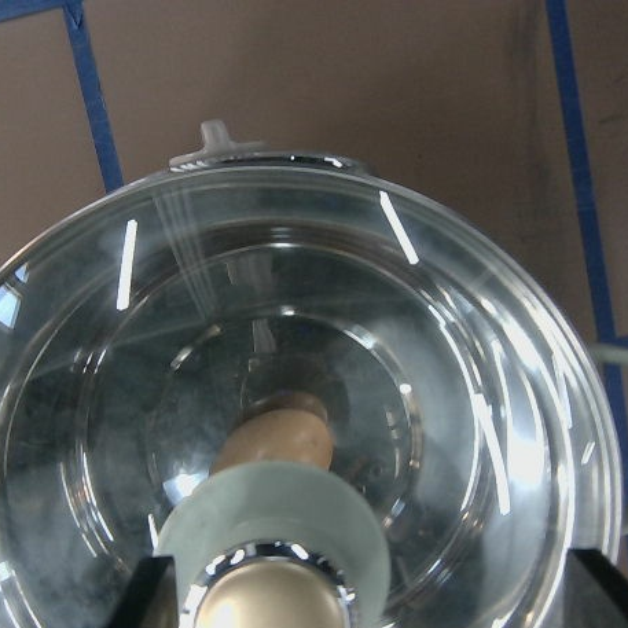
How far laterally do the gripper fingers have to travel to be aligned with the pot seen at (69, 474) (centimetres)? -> 11.0 cm to the left
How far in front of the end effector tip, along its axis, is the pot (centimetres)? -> about 8.9 cm
